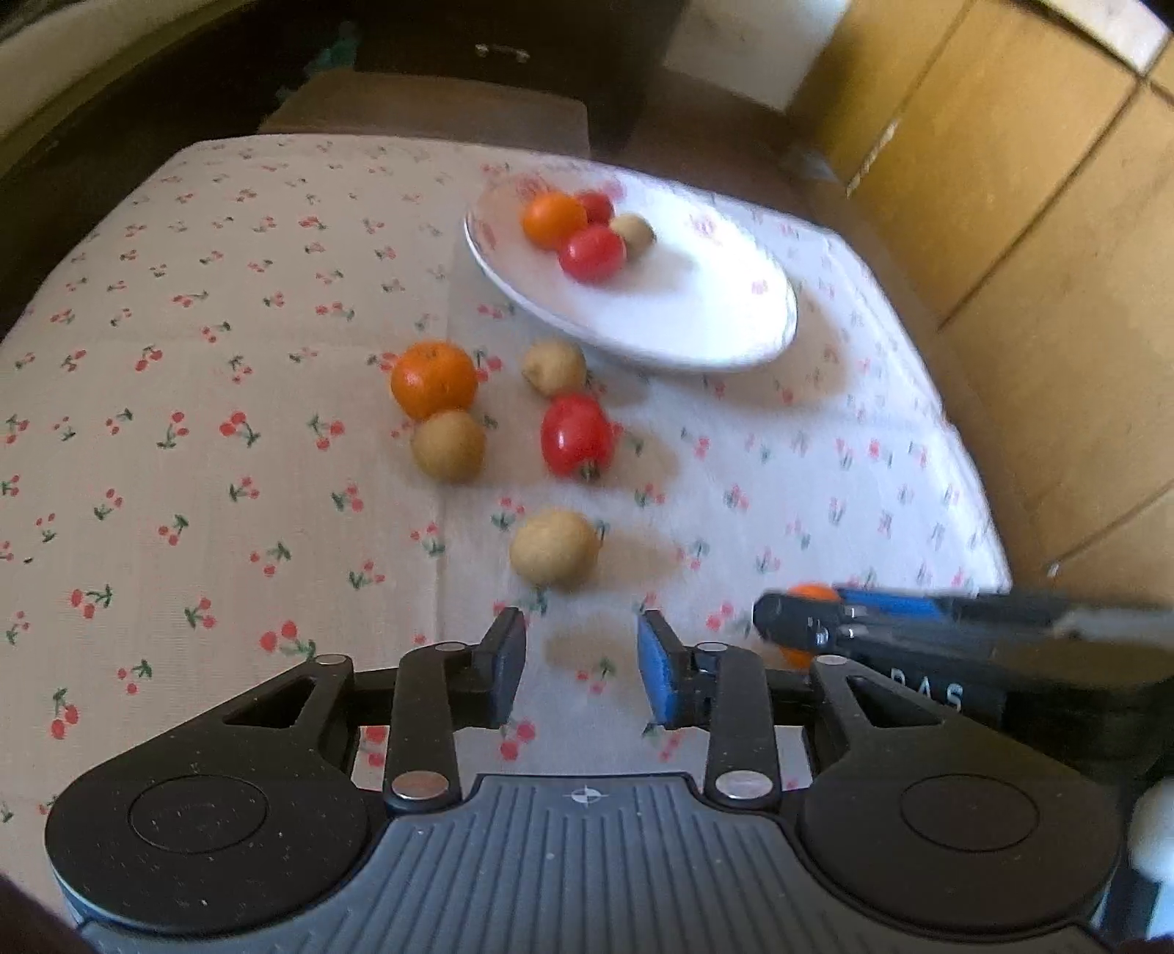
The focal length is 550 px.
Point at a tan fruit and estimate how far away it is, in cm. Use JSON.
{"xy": [450, 442], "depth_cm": 18.9}
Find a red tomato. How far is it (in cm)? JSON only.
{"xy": [577, 428], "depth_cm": 20.6}
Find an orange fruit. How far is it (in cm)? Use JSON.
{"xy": [434, 376], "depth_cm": 19.4}
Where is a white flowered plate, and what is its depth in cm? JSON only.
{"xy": [706, 299], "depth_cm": 30.5}
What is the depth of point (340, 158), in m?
0.307
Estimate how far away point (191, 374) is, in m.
0.189
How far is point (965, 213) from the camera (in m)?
0.646
